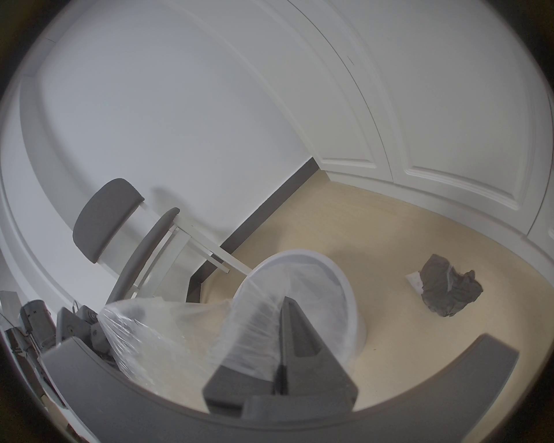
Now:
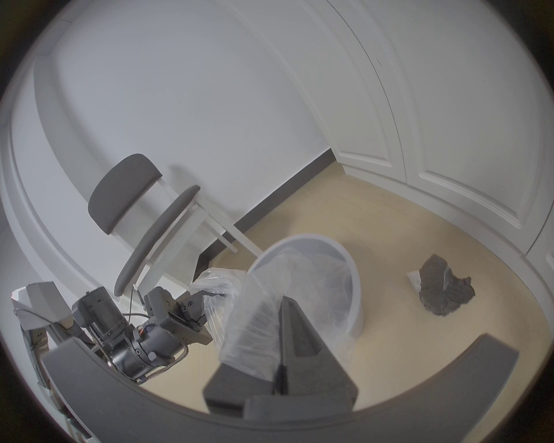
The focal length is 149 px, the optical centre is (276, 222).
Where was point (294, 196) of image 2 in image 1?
[280, 208]
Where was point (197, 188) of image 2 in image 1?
[177, 210]
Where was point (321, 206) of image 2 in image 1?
[309, 216]
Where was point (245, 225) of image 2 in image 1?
[232, 244]
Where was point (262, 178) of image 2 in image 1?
[246, 193]
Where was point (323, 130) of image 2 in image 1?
[303, 139]
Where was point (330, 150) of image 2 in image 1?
[312, 159]
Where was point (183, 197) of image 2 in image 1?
[163, 220]
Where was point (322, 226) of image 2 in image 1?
[312, 237]
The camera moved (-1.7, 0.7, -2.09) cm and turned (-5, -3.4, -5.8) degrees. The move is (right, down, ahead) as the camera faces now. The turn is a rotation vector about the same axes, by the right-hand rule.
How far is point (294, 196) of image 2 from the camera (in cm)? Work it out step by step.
Same point in image 1: (280, 208)
Lens distortion: small
With the camera's turn undone = (280, 208) rotated by (5, 3.4, 5.8) degrees = (291, 196)
Disparity in x = 291 − 294 = -3 px, too small to triangulate
Depth ≈ 92.3 cm
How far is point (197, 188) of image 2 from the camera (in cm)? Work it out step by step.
Same point in image 1: (177, 210)
Lens distortion: too large to triangulate
Depth ≈ 39.6 cm
